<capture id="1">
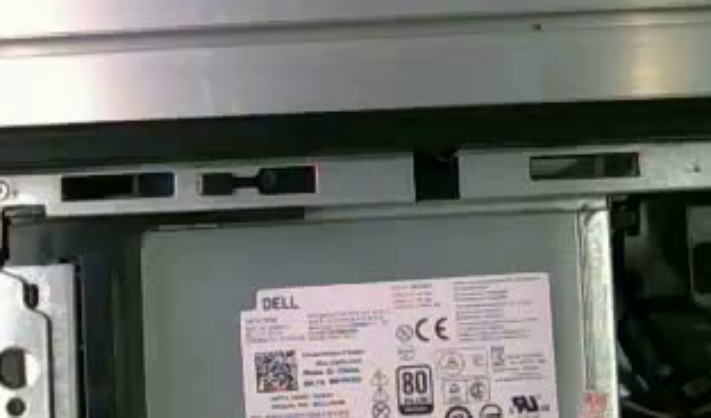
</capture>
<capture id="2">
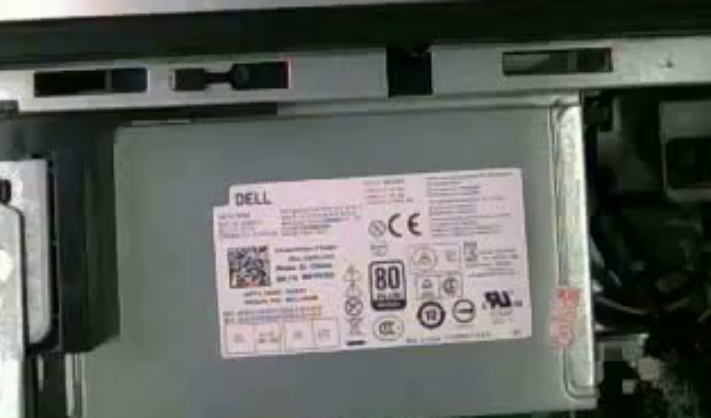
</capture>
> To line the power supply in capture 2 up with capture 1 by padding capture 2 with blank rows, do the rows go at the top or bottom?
top
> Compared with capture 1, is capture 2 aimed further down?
yes
